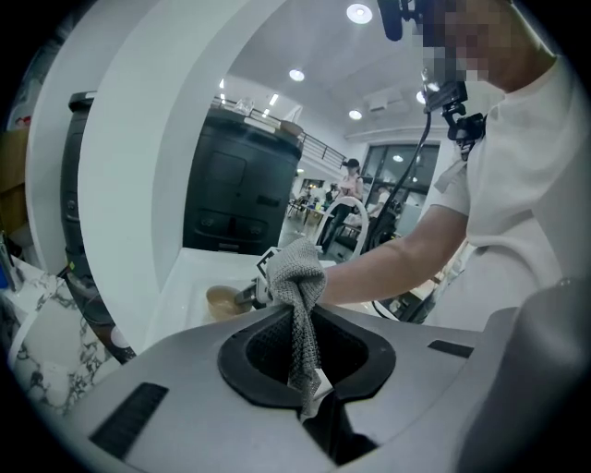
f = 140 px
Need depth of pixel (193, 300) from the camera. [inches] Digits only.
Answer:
11.3
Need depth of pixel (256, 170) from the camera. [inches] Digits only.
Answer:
22.9
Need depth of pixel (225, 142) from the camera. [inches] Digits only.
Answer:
19.1
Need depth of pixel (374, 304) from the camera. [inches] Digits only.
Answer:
19.2
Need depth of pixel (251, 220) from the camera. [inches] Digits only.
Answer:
26.1
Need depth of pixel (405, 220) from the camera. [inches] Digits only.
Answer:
148.1
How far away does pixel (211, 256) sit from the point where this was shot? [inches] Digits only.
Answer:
17.5
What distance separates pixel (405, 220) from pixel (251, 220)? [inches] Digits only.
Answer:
188.0
